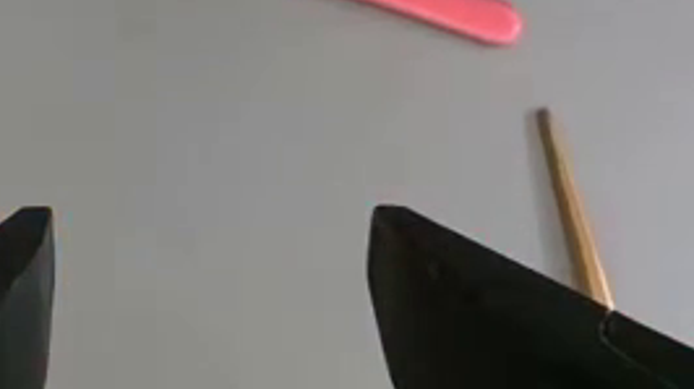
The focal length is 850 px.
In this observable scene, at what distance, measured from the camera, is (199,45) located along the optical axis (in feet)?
0.94

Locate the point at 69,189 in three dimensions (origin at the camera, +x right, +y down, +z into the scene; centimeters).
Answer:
(-8.6, -0.1, 25.5)

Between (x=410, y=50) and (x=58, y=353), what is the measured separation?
0.538ft

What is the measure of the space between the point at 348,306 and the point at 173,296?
5.7cm

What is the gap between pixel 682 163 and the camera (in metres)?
0.35

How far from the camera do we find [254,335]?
0.27 meters

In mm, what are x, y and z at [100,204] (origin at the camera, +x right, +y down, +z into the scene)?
(-77, 4, 258)

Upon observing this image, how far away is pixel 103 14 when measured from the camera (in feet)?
0.90

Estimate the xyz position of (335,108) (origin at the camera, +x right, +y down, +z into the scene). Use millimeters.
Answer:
(-5, -30, 300)

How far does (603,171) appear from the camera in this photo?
337mm

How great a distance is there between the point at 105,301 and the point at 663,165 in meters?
0.21

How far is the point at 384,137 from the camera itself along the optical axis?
30.5 centimetres

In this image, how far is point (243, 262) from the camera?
0.27m

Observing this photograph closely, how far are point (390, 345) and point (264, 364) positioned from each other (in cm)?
16.7

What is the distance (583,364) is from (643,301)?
26.7 cm

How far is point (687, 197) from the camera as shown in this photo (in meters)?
0.35

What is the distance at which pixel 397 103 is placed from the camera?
310 millimetres
